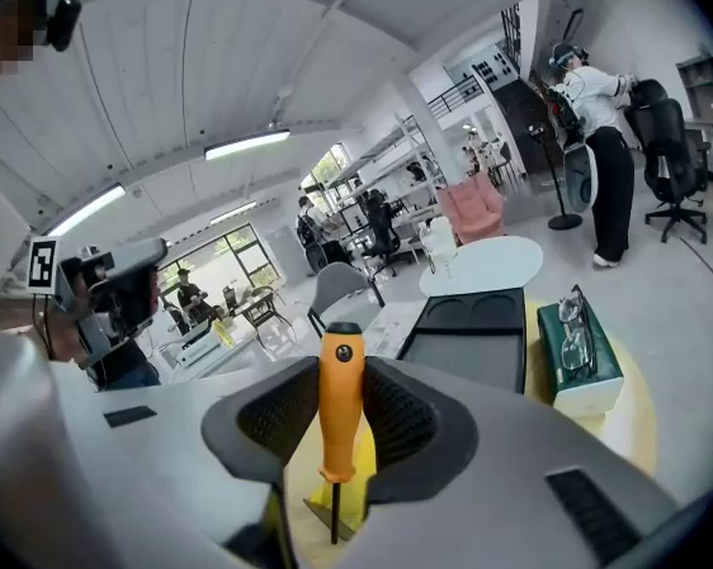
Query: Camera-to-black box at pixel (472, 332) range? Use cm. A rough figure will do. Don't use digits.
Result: thirty centimetres
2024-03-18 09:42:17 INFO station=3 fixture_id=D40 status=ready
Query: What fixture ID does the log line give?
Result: The fixture ID is D40.
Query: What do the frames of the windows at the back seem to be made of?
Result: Dark metal
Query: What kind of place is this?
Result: A large indoor workshop or office
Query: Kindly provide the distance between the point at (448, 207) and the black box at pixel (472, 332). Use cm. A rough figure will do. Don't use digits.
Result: two hundred twenty-nine centimetres
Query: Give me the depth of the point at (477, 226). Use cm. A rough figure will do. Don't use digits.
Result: one hundred seventy-five centimetres
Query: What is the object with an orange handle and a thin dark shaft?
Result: It is a screwdriver.
